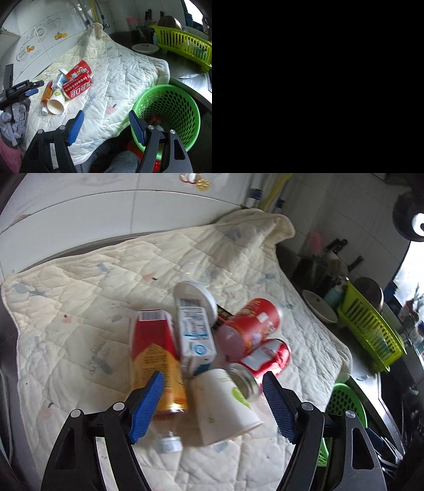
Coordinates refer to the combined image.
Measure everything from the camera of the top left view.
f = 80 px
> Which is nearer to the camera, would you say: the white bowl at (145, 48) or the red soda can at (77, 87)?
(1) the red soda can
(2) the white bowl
(1) the red soda can
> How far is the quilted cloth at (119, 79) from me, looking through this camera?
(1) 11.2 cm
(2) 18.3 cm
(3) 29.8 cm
(3) 29.8 cm
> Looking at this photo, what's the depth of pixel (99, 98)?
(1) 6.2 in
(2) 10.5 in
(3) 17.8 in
(2) 10.5 in
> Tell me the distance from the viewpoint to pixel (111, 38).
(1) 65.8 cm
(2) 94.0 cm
(1) 65.8 cm
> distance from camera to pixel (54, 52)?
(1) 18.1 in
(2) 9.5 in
(1) 18.1 in
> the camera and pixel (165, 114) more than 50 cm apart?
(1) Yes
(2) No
(2) No
